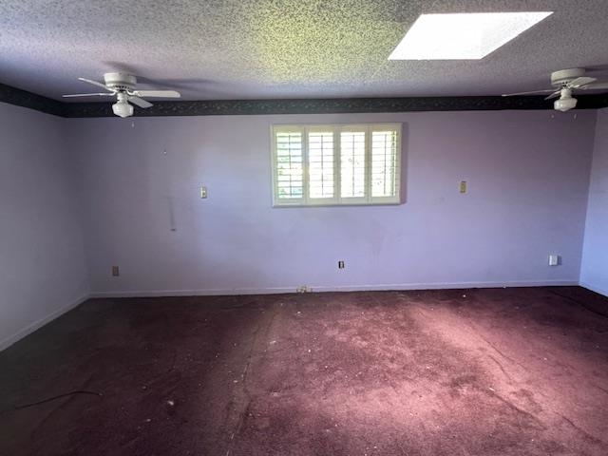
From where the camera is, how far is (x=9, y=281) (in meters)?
2.94

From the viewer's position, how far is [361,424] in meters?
1.95

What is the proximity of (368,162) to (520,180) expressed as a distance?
1.98 metres

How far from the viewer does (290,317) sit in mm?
3424

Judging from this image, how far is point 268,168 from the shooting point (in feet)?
12.6

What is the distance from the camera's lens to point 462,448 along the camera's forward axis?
1.76 meters

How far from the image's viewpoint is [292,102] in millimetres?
3727

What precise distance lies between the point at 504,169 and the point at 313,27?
10.9ft

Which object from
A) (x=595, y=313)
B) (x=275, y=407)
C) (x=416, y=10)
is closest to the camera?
(x=416, y=10)

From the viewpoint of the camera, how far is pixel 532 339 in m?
2.89

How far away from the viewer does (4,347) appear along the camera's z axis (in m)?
2.86

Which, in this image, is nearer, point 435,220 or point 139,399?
point 139,399

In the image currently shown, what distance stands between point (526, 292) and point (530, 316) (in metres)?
0.80

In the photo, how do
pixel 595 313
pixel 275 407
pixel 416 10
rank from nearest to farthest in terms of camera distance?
pixel 416 10 → pixel 275 407 → pixel 595 313

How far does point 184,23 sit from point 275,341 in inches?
102

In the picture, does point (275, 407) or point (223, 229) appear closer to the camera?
point (275, 407)

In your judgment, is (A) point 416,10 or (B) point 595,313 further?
(B) point 595,313

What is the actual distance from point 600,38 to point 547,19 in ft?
2.04

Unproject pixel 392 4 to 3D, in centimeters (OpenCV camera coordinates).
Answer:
(45, -114, 156)

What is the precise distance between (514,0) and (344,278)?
126 inches

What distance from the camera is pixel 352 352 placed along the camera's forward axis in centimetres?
273

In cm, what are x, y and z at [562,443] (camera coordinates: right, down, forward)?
(150, 125, 178)

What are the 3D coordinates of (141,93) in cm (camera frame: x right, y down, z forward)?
(-135, -111, 254)
